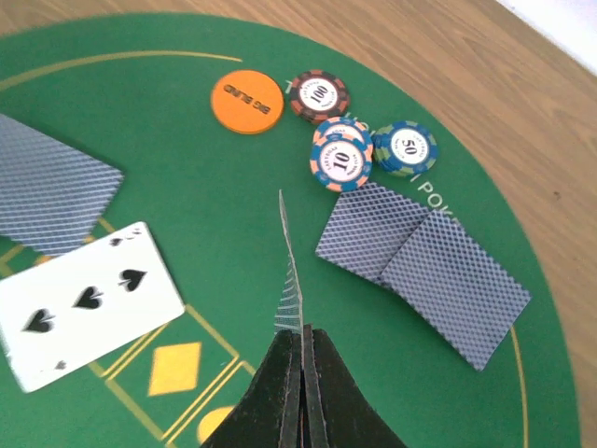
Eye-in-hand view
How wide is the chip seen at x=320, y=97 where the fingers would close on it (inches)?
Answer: 1.6
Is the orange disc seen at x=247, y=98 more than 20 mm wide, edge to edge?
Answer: Yes
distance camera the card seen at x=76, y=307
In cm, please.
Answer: 19.6
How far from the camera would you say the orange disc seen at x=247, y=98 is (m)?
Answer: 0.248
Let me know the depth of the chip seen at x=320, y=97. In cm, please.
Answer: 24.9
